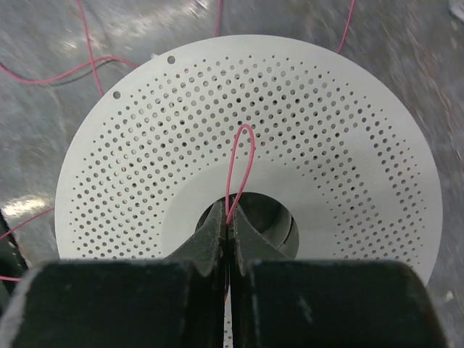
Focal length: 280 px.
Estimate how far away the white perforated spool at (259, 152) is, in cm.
13.1
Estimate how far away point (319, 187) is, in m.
0.136
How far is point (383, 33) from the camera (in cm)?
18.3
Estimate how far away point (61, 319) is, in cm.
3.0
